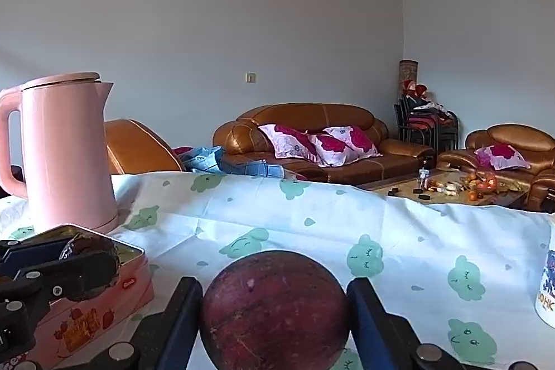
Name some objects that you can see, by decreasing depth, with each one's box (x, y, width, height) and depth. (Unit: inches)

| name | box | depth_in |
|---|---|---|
| pink and white pillow | [324, 126, 56, 34] | 122.2 |
| pink and white pillow | [475, 143, 55, 27] | 108.8 |
| pink and white pillow | [308, 133, 53, 34] | 108.8 |
| brown leather sofa | [213, 103, 220, 82] | 103.8 |
| pink and white pillow | [259, 124, 63, 41] | 101.0 |
| wooden coffee table | [359, 169, 169, 40] | 74.7 |
| brown leather armchair | [105, 119, 79, 55] | 54.1 |

